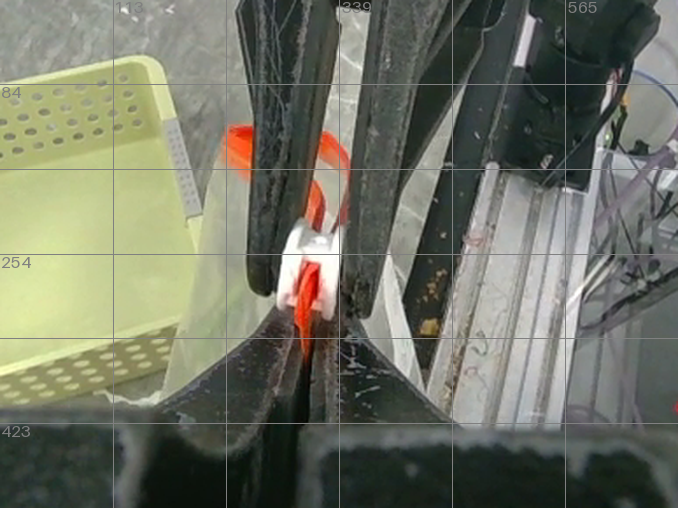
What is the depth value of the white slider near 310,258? 0.11 m
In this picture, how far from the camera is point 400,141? 0.11 m
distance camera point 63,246 0.49 m
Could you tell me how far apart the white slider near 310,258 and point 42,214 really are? 0.45 m
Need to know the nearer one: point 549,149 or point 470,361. point 470,361
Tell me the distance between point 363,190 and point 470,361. 0.38 m
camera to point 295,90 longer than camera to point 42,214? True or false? false
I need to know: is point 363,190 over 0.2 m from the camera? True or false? false
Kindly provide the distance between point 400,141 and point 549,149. 0.46 m
